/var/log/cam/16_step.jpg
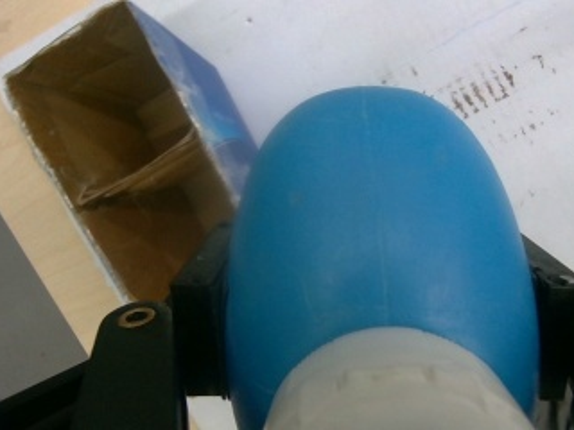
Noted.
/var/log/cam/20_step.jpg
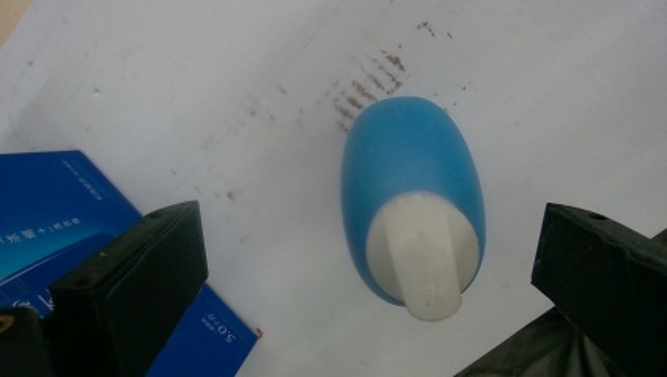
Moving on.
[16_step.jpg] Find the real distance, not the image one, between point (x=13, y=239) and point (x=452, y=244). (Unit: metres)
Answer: 1.439 m
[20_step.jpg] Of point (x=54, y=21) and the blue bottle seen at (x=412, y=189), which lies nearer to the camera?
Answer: The blue bottle seen at (x=412, y=189)
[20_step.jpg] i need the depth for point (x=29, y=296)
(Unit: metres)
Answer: 0.200 m
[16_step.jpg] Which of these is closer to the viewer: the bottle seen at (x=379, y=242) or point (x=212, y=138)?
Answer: The bottle seen at (x=379, y=242)
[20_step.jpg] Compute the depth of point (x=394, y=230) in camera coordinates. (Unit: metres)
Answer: 0.097 m
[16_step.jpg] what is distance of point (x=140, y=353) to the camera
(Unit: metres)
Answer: 0.063 m
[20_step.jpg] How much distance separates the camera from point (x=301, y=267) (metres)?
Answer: 0.310 m
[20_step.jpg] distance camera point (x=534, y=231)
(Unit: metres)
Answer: 0.278 m
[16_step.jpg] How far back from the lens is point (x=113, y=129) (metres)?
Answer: 0.362 m
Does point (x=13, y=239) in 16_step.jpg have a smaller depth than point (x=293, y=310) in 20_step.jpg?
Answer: No
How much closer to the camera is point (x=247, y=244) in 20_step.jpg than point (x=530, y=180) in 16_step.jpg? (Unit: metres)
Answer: 0.069 m
